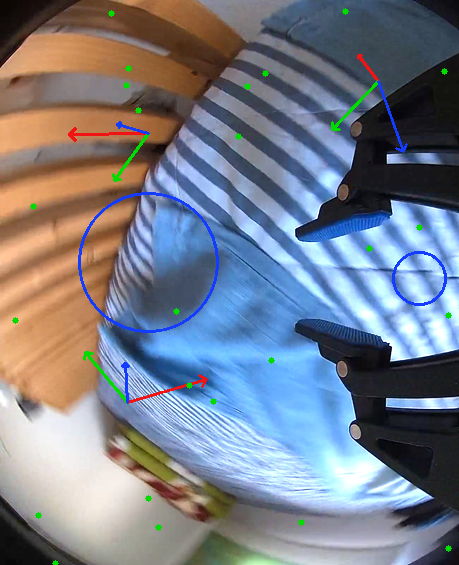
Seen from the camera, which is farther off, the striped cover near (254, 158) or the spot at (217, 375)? the spot at (217, 375)
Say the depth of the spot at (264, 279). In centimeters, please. 19.4 cm
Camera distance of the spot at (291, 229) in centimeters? 17.0 cm
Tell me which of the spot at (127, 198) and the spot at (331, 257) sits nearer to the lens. the spot at (331, 257)
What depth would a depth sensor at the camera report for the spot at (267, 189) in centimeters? 16.6 cm
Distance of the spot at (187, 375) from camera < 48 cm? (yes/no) yes
